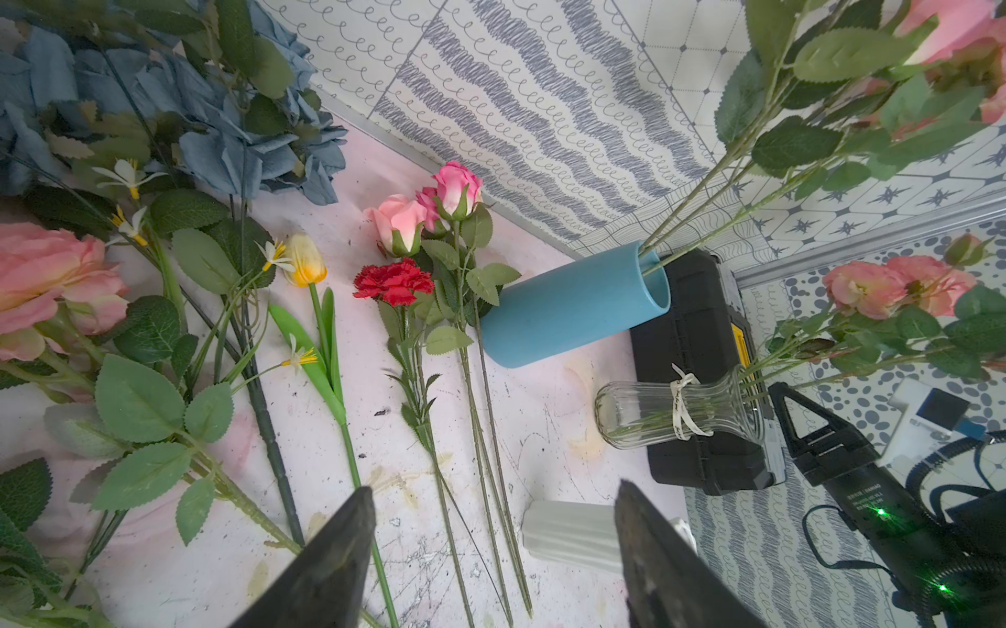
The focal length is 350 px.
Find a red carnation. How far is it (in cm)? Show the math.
Pixel: (389, 282)
Edges: (356, 291), (430, 276)
Size in the image = √((430 − 356)² + (291 − 276)²) = 76 px
Real size ≈ 6.7 cm
Distance = focal length × real size / size in the image = 350 × 6.7 / 76 = 30.9 cm
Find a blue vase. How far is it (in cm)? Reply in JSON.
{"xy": [595, 297], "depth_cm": 34.4}
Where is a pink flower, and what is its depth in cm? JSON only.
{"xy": [864, 286], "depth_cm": 41.5}
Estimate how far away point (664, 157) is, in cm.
50.0
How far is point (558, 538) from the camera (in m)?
0.384
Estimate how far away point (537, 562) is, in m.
0.428
